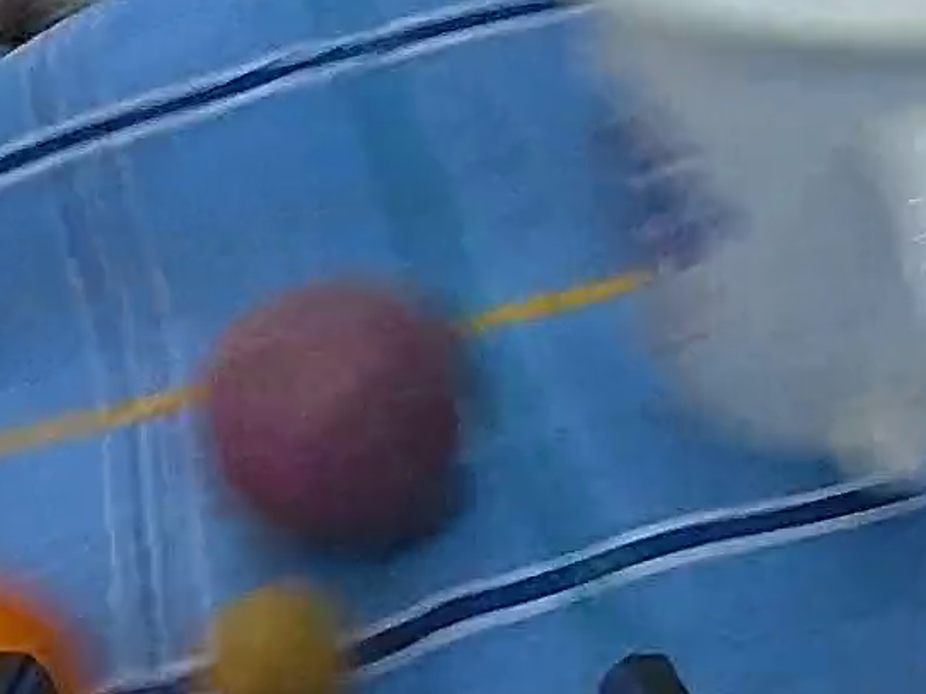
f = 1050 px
**Question:** Sweeping the small tan round fruit seen at x=275, y=653 farther from the white enamel mug: fingers go on which side of the small tan round fruit seen at x=275, y=653, right or left, in the camera view?
**Answer:** right

**Question:** Using top-left origin pixel coordinates, which of the small tan round fruit seen at x=275, y=653 or the white enamel mug has the maximum vertical coordinate?
**Answer:** the small tan round fruit

**Question:** In a photo editor, should I drag the small tan round fruit seen at x=275, y=653 left or right to bring it horizontally closer to the white enamel mug?
**Answer:** right

**Question:** If the robot collected items in top-down order as shown in the photo, which of the white enamel mug or the small tan round fruit seen at x=275, y=653 would be collected later?
**Answer:** the small tan round fruit

